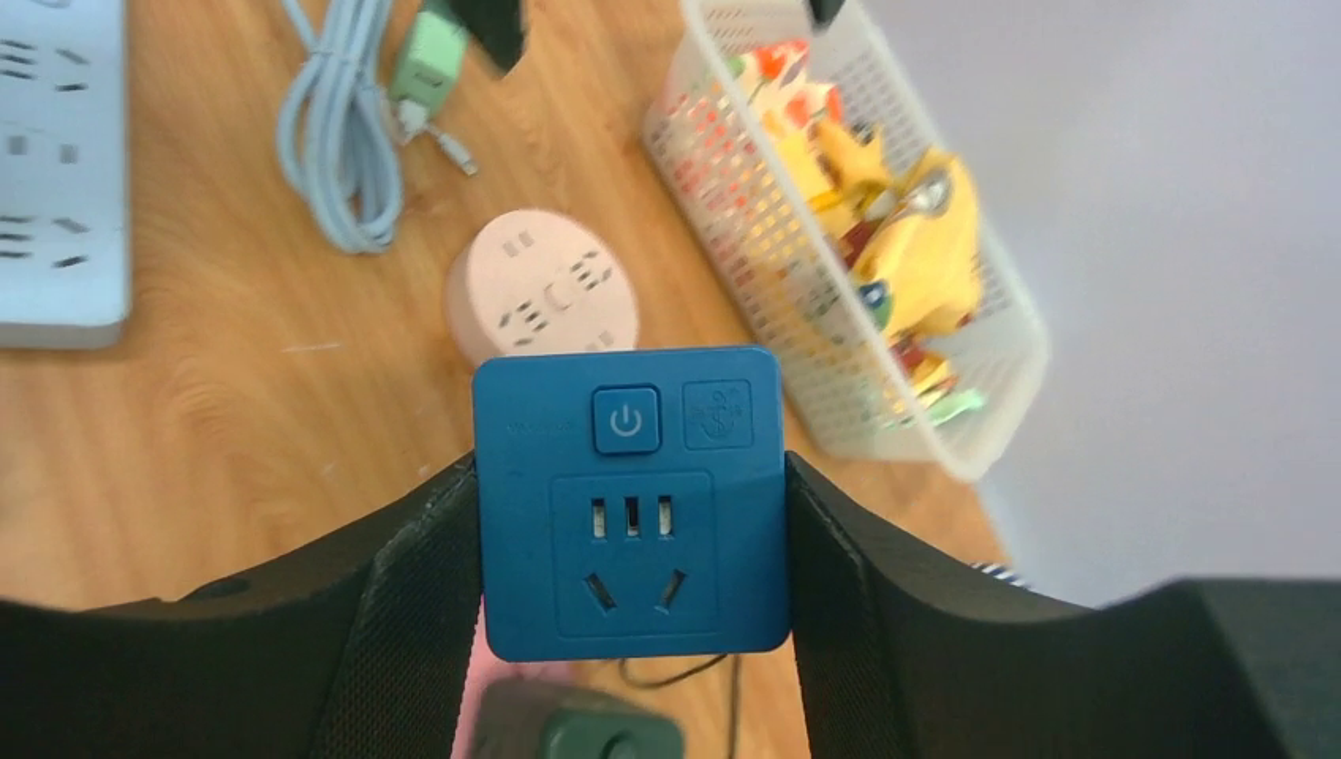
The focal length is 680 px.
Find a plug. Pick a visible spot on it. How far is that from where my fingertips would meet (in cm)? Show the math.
Where the fingertips would meet: pixel (636, 464), depth ≈ 14.9 cm
Plug: pixel (630, 457), depth ≈ 12.6 cm
Forward = object depth − fingertip depth = 12.6 − 14.9 = -2.3 cm
Right of the fingertips ≈ 0.0 cm
Down from the fingertips ≈ -0.4 cm
Total distance = √(forward² + right² + down²) = √((-2.3)² + 0.0² + (-0.4)²) = 2.3 cm
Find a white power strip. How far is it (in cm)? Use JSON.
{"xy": [62, 35], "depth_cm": 24.8}
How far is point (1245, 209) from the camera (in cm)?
47.0
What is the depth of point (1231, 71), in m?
0.459
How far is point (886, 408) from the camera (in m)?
0.413
